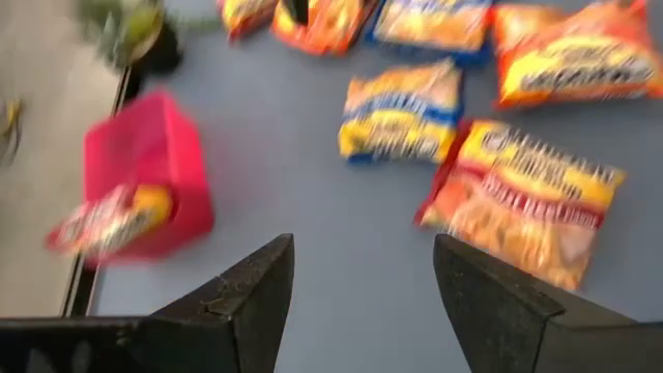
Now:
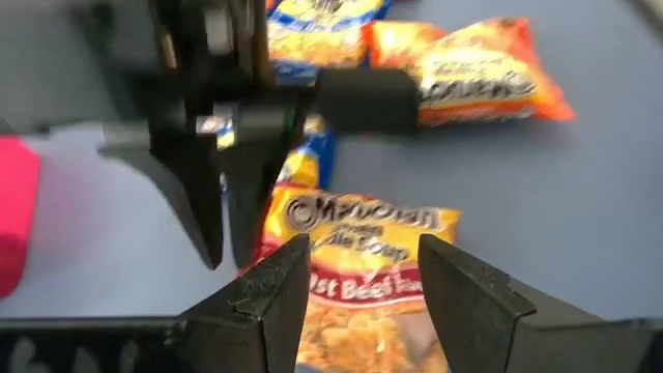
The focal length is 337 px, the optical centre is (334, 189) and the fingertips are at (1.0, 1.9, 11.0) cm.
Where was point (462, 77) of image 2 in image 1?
[586, 64]
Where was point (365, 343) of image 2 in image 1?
[532, 242]
